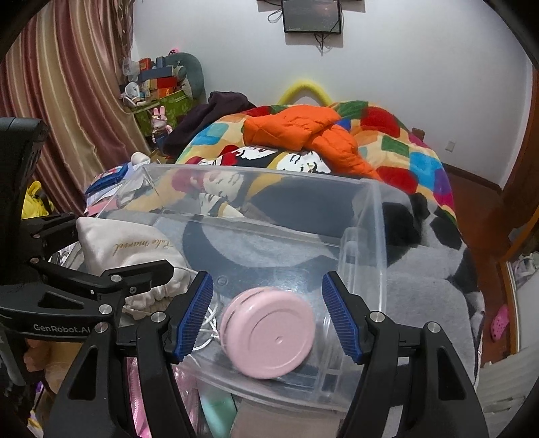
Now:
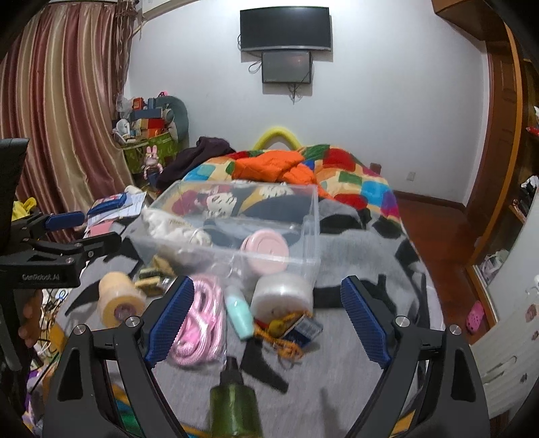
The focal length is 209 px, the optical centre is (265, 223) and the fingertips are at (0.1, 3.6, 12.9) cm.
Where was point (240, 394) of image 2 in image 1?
out of view
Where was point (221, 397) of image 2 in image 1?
out of view
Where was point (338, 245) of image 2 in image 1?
[399, 295]
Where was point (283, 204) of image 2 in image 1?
[311, 195]
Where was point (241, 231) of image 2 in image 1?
[239, 248]
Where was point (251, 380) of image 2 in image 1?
out of view
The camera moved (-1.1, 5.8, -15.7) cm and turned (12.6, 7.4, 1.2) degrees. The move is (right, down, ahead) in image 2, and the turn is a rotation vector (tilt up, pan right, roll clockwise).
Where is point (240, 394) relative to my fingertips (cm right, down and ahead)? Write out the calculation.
Match in image 1: out of view, so can't triangulate
Depth by eye ≈ 12.8 cm
Right of the camera ≈ -2.1 cm
Down from the camera ≈ 14.0 cm
Offset = (right, down, depth) - fingertips = (-2.1, 14.0, 12.8) - (0.1, 3.6, 12.9) = (-2.2, 10.4, -0.1) cm
Between the fingers? no
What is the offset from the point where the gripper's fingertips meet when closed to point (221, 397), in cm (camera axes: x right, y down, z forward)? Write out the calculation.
Match in image 1: out of view, so can't triangulate
Depth by eye ≈ 12.3 cm
Right of the camera ≈ -3.6 cm
Down from the camera ≈ 14.1 cm
Offset = (right, down, depth) - fingertips = (-3.6, 14.1, 12.3) - (0.1, 3.6, 12.9) = (-3.7, 10.5, -0.6) cm
Between the fingers? no
